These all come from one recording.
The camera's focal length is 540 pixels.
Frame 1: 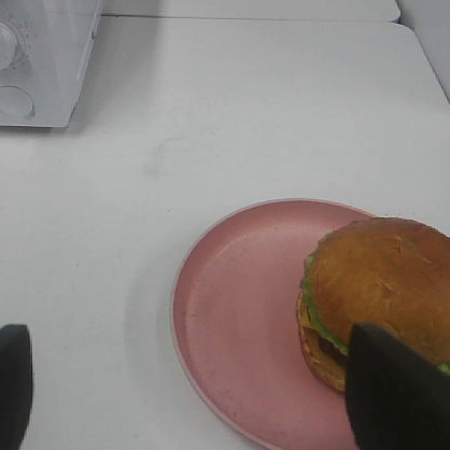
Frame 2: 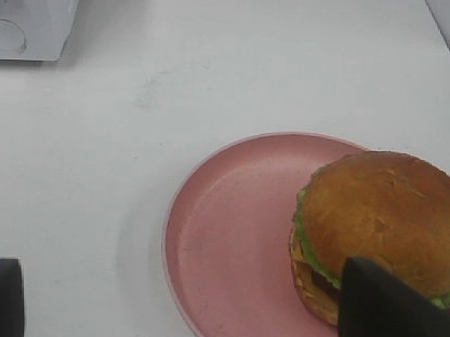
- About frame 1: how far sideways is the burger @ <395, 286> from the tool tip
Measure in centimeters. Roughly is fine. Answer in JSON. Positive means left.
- {"left_cm": -11}
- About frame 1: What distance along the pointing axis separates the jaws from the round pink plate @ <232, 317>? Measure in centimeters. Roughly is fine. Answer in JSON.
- {"result_cm": 23}
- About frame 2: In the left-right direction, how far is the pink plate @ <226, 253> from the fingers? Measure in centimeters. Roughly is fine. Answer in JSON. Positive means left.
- {"left_cm": -4}
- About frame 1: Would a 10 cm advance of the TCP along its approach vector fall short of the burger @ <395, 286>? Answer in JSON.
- {"result": true}
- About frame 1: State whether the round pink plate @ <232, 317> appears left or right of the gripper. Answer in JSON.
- {"result": "right"}
